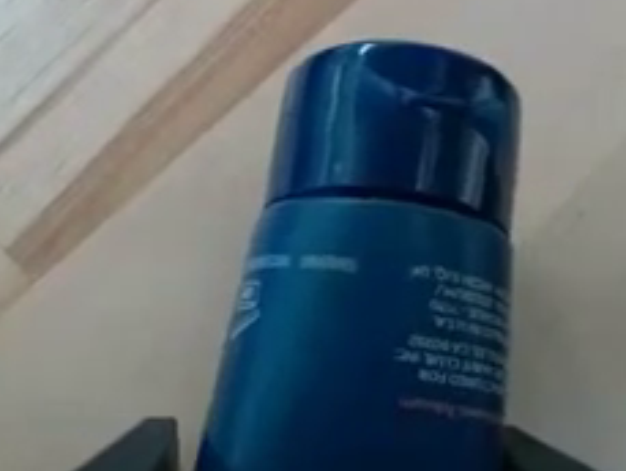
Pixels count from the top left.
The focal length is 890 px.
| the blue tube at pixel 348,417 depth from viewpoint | 3.4 in |
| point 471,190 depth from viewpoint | 3.8 in |
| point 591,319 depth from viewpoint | 4.7 in |
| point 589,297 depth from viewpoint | 4.7 in |
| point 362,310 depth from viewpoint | 3.5 in |
